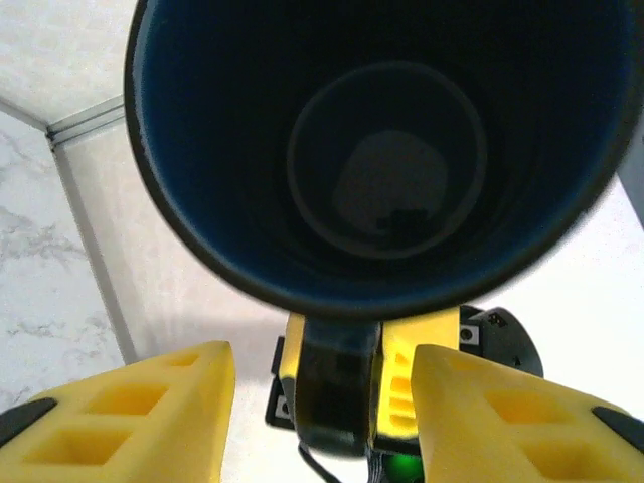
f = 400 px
How far is the spot at x=629, y=225 from where the picture was taken? (Unit: meters) -> 0.716
For this image, is the handle seen at x=334, y=393 less than 0.05 metres away from the camera? (Y/N) -> N
Please verify whether the lens is less than 0.1 metres from the spot at x=348, y=336. (Y/N) -> Y
How far away from the viewer does the spot at x=405, y=156 sit? (Unit: meters) -> 0.126
Judging from the image, how far is the spot at x=26, y=335 from the spot at x=146, y=346? (Unit: meters) -> 0.267
For this image, is the camera closer to the spot at x=146, y=346 or not, when compared with the spot at x=209, y=126? (Y/N) -> N
